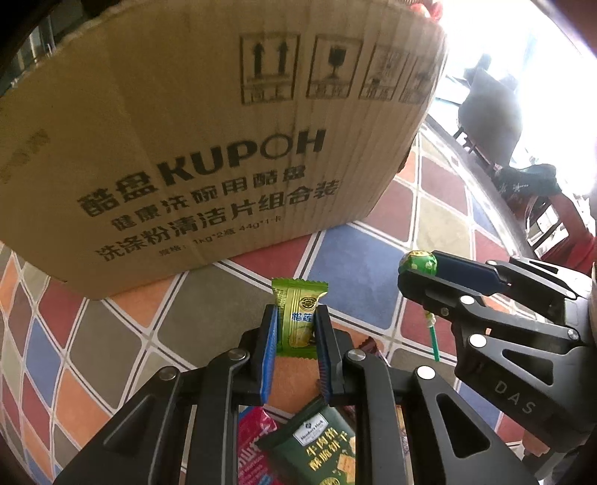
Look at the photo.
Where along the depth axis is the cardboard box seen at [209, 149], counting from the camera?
67 mm
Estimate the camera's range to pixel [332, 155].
92 mm
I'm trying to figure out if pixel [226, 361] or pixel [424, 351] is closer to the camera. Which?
Pixel [226, 361]
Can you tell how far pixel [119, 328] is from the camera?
122 mm
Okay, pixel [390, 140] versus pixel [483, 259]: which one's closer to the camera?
Pixel [390, 140]
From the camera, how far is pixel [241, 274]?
149 mm
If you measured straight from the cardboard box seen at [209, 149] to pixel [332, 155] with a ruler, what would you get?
51 mm
